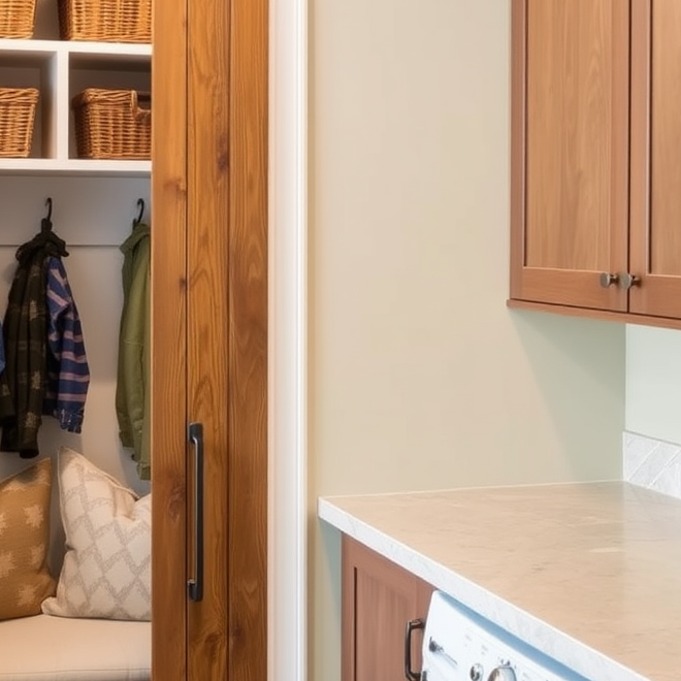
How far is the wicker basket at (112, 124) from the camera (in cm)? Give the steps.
Edge pixels: (75, 123), (151, 123)
Physical span ~ 20.4 cm
Apparent span = 151 - 75 = 76 px
Focal length ~ 1410 px
Depth = focal length * physical span / apparent span = 1410 * 20.4 / 76 = 378.5 cm
